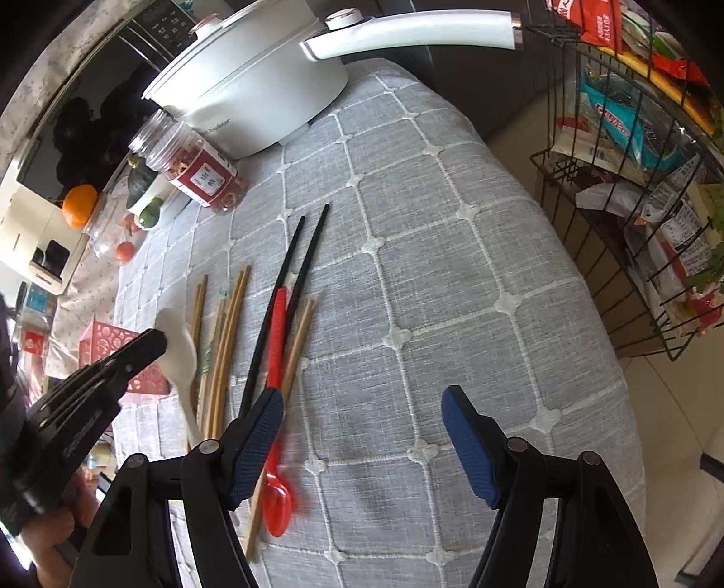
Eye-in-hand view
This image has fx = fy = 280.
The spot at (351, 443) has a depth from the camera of 0.158 meters.
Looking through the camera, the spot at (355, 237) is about 0.199 meters away.
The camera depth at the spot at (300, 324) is 0.192 meters.
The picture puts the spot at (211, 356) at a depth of 0.217 meters.
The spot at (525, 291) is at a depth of 0.143 meters.
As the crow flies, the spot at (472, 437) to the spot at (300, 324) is 0.142 meters.
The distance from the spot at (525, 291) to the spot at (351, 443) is 0.138 meters.
